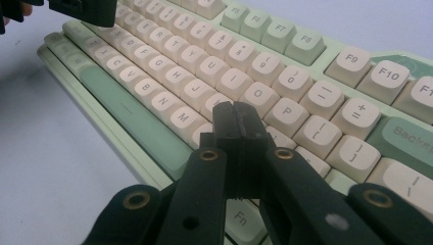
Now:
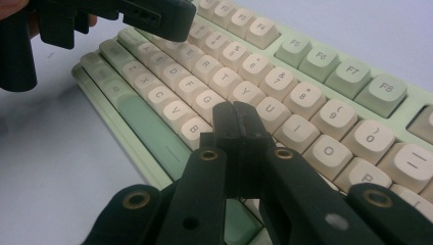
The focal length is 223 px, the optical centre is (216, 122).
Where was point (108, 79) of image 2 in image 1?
[70, 53]
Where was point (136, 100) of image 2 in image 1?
[96, 69]
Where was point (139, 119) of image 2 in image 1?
[98, 85]
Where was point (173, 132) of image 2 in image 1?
[128, 92]
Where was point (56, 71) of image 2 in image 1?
[24, 56]
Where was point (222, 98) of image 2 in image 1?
[172, 61]
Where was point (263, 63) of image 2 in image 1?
[208, 29]
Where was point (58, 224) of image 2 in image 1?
[26, 185]
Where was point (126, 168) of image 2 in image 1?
[90, 134]
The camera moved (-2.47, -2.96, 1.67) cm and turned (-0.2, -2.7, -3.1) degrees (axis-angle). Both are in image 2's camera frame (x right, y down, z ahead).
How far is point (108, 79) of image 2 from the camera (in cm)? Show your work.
Match in image 1: (70, 53)
Lens distortion: small
With the camera's turn undone = (70, 53) rotated by (0.2, 2.7, 3.1) degrees = (88, 47)
Disparity in y = 47 - 79 = -32 px
Pixels from centre = 47 - 122 = -75 px
Depth = (focal length × move down - pixels from centre × move ahead) / disparity = (223 × (-2.96) - (-75) × 1.67) / (-32) = (-660.08 - (-125.25)) / (-32) = -534.83 / (-32) = 16.7 cm
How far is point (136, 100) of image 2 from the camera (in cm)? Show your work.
Match in image 1: (96, 69)
Lens distortion: small
With the camera's turn undone = (96, 69) rotated by (0.2, 2.7, 3.1) degrees = (112, 63)
Disparity in y = 63 - 100 = -37 px
Pixels from centre = 63 - 122 = -59 px
Depth = (focal length × move down - pixels from centre × move ahead) / disparity = (223 × (-2.96) - (-59) × 1.67) / (-37) = (-660.08 - (-98.53)) / (-37) = -561.55 / (-37) = 15.2 cm
